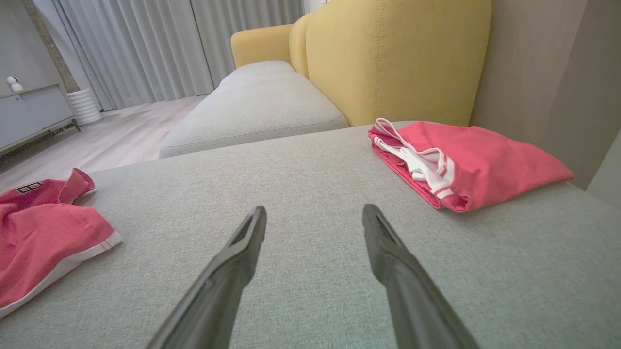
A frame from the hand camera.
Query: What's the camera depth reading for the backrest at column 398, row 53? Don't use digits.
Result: five hundred forty millimetres
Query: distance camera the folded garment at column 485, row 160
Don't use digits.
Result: two hundred fifty-two millimetres
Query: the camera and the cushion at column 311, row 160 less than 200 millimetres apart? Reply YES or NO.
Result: NO
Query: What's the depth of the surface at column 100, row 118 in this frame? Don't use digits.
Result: two thousand nine hundred two millimetres
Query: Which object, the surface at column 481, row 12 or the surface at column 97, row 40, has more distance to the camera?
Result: the surface at column 97, row 40
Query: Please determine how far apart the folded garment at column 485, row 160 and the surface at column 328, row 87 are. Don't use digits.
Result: eight hundred forty-two millimetres
